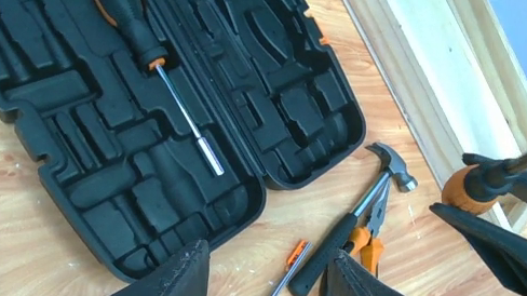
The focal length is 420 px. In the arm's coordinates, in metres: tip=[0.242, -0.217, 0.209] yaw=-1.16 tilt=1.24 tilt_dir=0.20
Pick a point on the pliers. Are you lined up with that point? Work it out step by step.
Pliers: pixel (364, 242)
Going straight down, the gripper lands at: (127, 294)
Error right in the picture ~ 0.219 m
Error up in the picture ~ 0.065 m
Picture right, in the arm's axes = (cos(yaw), sin(yaw)) = (cos(-1.16), sin(-1.16)) = (0.399, -0.917)
Picture up, in the arm's axes = (-sin(yaw), cos(yaw)) = (0.917, 0.399)
Move = error right * picture right + error up * picture up = 0.219 * (0.399, -0.917) + 0.065 * (0.917, 0.399) = (0.147, -0.175) m
Goal = tip + move = (0.242, -0.217) + (0.147, -0.175) = (0.389, -0.392) m
Length of the move = sqrt(0.147**2 + (-0.175)**2) = 0.229 m
Lined up (within 0.02 m)? 0.229 >= 0.02, so no
